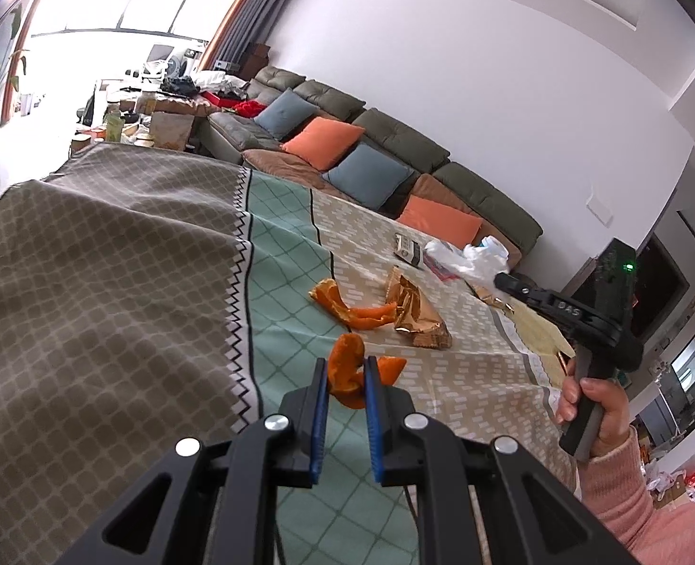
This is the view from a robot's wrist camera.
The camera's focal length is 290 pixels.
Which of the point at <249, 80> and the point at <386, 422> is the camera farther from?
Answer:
The point at <249, 80>.
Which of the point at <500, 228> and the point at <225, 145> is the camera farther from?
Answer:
The point at <225, 145>.
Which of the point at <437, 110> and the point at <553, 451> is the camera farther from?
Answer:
The point at <437, 110>.
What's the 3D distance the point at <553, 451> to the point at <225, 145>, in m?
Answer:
1.92m.
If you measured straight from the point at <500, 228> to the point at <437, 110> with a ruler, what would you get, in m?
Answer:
0.86m.
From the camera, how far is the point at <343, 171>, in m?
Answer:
1.47m.
